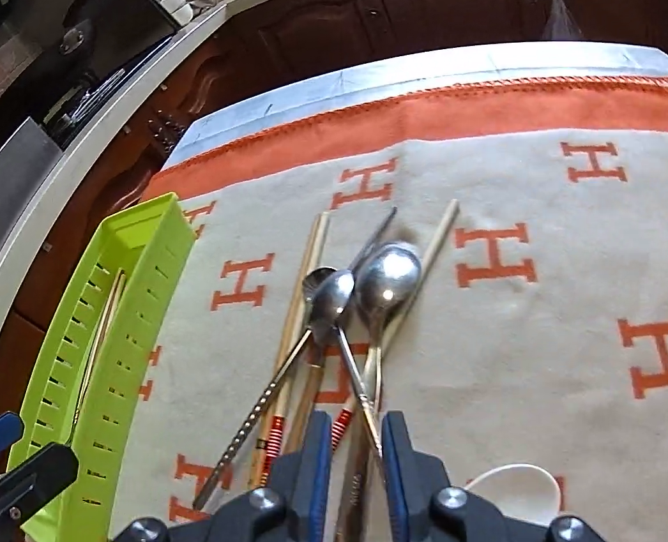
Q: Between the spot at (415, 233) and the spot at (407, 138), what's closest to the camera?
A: spot at (415, 233)
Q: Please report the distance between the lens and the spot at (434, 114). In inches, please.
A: 12.4
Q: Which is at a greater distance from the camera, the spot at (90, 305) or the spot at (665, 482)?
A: spot at (90, 305)
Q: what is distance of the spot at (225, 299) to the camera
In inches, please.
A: 10.9
